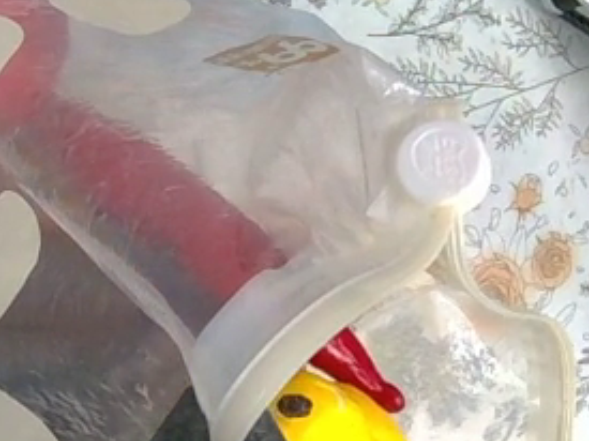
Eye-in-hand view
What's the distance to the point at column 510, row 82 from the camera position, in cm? 47.3cm.
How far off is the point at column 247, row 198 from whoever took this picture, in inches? 5.0in.
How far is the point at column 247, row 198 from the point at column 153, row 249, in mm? 15mm.
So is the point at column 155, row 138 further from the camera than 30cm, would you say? Nope.
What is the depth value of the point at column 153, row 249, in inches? 5.1in.
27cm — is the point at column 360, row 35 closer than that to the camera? Nope.
